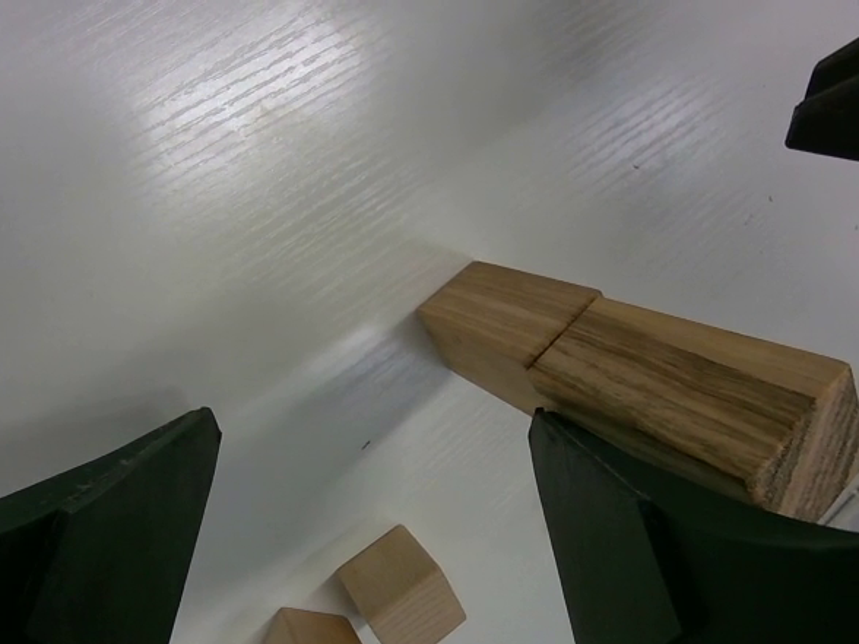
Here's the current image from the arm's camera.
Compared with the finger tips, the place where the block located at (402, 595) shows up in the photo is lower.
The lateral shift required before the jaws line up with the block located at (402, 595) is 0.8 cm to the right.
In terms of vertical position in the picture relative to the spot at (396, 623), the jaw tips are further up.
